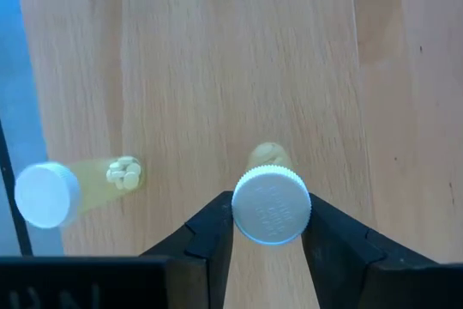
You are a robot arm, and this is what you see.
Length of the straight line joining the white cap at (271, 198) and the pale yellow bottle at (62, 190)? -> As the crow flies, the white cap at (271, 198) to the pale yellow bottle at (62, 190) is 8.8 cm.
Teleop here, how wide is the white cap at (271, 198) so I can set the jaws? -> The true width of the white cap at (271, 198) is 2.6 cm.
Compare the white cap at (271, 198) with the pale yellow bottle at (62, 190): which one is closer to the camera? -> Weighing the white cap at (271, 198) against the pale yellow bottle at (62, 190) for camera distance, the nearer is the white cap.
